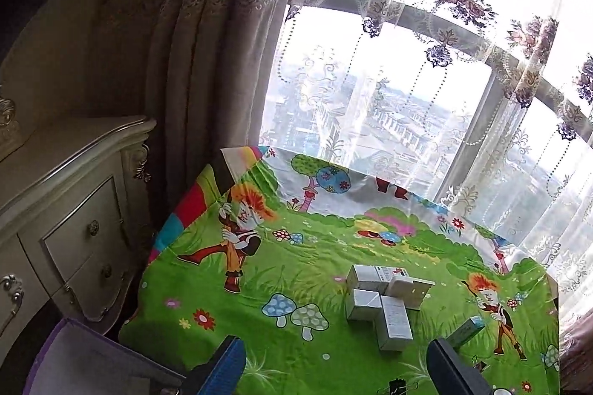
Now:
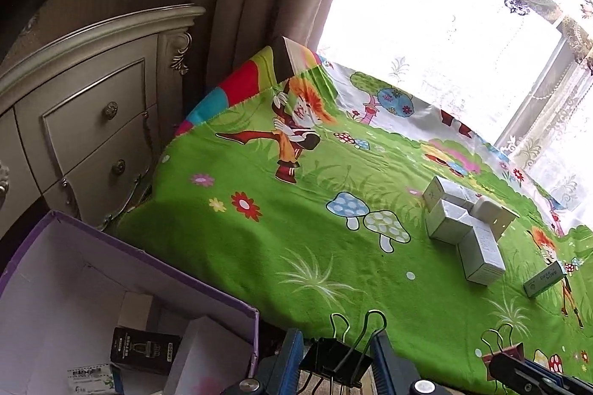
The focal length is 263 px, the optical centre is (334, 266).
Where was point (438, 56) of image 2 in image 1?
[369, 126]
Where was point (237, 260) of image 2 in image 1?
[202, 360]
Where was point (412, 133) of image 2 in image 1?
[348, 209]
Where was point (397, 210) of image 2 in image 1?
[320, 302]
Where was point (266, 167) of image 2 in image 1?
[217, 281]
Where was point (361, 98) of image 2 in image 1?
[301, 182]
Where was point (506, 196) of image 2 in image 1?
[441, 251]
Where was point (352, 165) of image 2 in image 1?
[285, 264]
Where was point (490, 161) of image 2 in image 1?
[427, 217]
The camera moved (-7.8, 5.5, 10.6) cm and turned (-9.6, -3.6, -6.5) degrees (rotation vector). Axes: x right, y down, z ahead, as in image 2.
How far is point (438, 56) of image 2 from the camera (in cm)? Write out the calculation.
Match in image 1: (369, 126)
Lens distortion: too large to triangulate
Depth ≈ 46.7 cm
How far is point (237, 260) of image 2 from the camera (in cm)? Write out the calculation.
Match in image 1: (202, 360)
Lens distortion: too large to triangulate
Depth ≈ 20.5 cm
